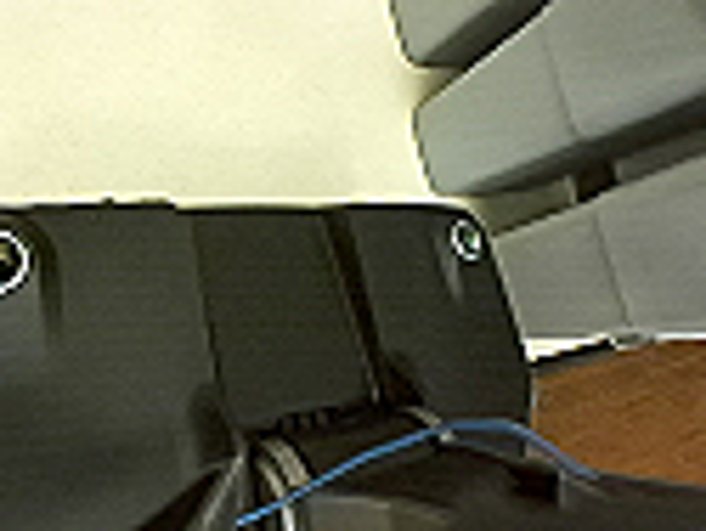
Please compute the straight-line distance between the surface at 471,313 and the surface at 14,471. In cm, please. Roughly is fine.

52 cm

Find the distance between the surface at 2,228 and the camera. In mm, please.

414 mm

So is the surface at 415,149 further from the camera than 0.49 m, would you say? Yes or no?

Yes

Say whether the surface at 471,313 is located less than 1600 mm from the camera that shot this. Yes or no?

Yes

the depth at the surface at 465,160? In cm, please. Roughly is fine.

97 cm

